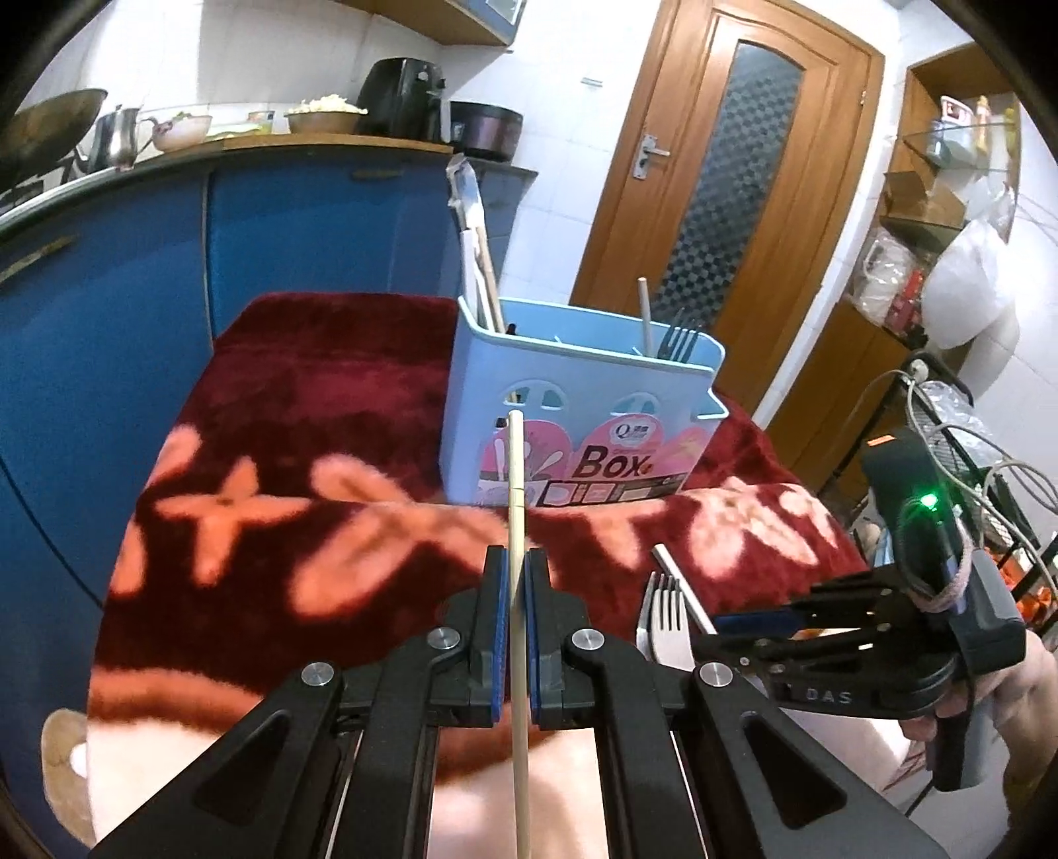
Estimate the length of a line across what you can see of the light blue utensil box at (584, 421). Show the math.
Actual size ≈ 12.5 cm
Edges: (578, 503), (593, 310)
Size in the image = √((593 - 578)² + (503 - 310)²) = 194 px
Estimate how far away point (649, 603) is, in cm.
20.8
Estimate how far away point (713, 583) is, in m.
0.232
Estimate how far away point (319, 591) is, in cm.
17.2
